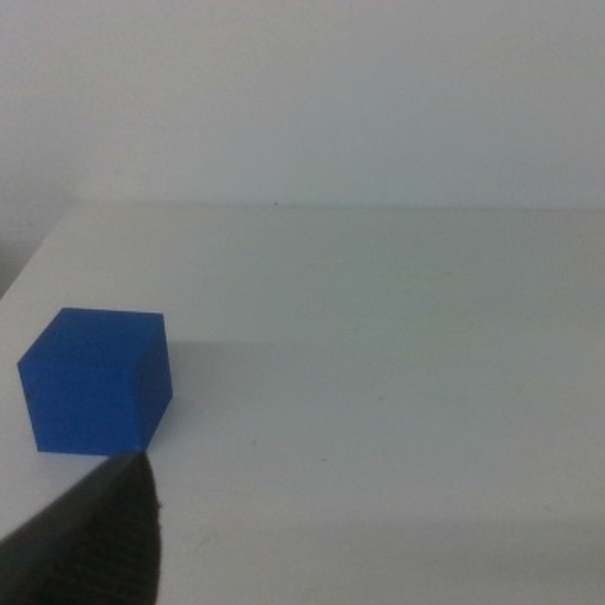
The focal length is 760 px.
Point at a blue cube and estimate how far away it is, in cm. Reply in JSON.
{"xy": [94, 382], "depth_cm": 34.4}
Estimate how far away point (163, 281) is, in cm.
52.1
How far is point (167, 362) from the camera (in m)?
0.391
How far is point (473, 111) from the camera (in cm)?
59.7
